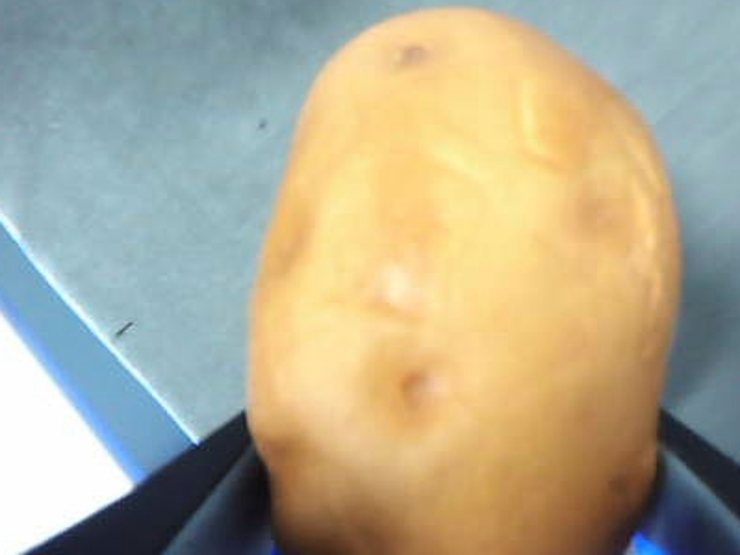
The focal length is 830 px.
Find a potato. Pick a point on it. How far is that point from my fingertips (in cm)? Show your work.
Where the fingertips would meet: at (462, 416), depth ~ 13.4 cm
Potato: at (468, 286), depth ~ 8.9 cm
Forward = object depth - fingertip depth = 8.9 - 13.4 = -4.5 cm
Right of the fingertips ~ 0.1 cm
Down from the fingertips ~ -2.3 cm
Distance = sqrt(forward**2 + right**2 + down**2) = sqrt((-4.5)**2 + 0.1**2 + (-2.3)**2) = 5.1 cm
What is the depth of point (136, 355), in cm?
35.2
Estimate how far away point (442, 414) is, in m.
0.088
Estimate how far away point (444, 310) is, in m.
0.089
